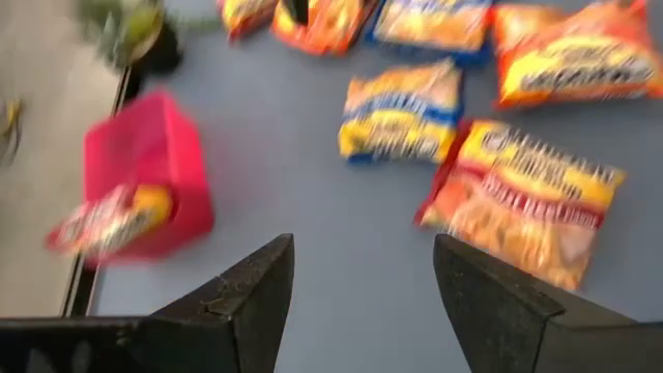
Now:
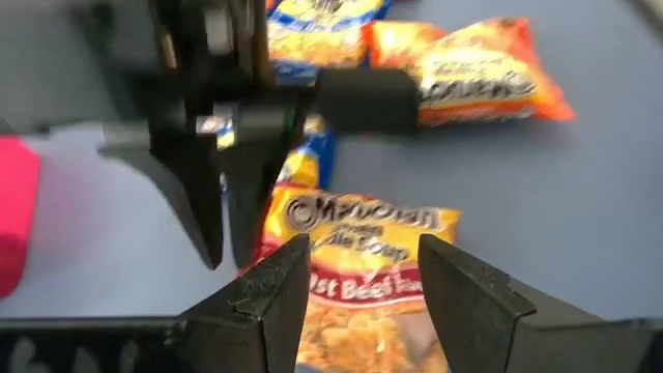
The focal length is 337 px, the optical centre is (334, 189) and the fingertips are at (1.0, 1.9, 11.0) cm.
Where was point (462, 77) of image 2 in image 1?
[586, 64]
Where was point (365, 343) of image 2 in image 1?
[532, 242]
